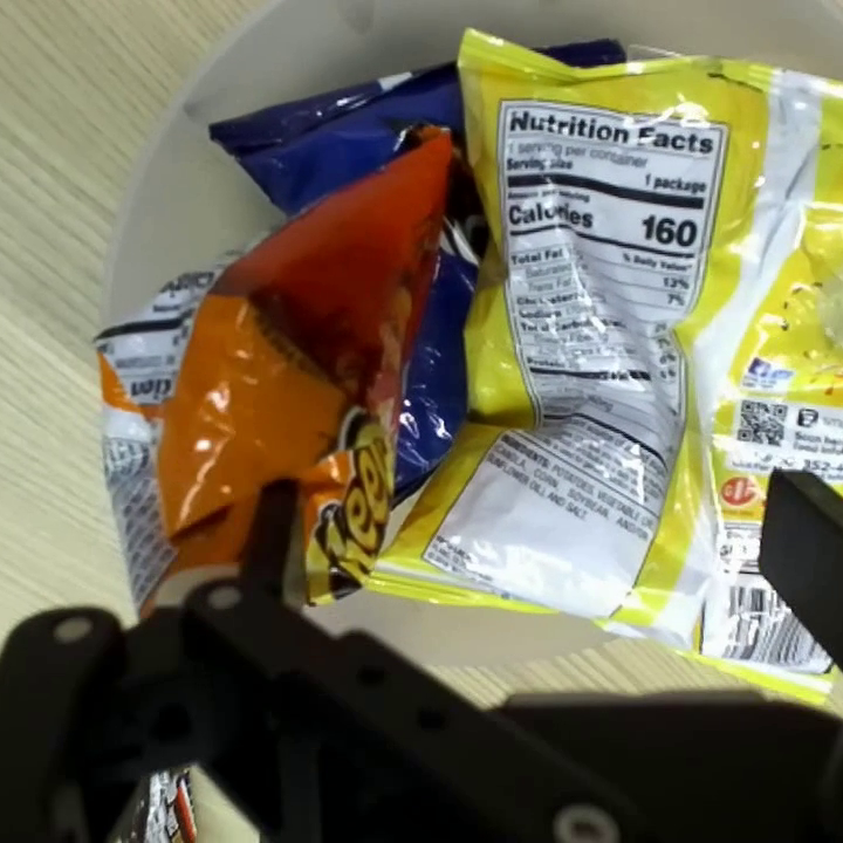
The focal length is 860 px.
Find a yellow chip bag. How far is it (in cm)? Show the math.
Location: (742, 208)
Endpoints: (641, 633), (782, 70)
Span in the image = √((782 − 641)² + (633 − 70)²) = 580 px
Physical span ≈ 13.7 cm
Distance from the camera = focal length × physical span ÷ span in the image = 860 × 13.7 ÷ 580 = 20.3 cm
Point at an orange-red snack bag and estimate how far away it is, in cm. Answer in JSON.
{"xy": [238, 411], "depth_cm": 14.8}
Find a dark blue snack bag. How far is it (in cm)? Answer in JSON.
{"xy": [315, 142], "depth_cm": 19.9}
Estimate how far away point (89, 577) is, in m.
0.333
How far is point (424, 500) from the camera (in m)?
0.223
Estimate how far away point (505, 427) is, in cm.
22.2
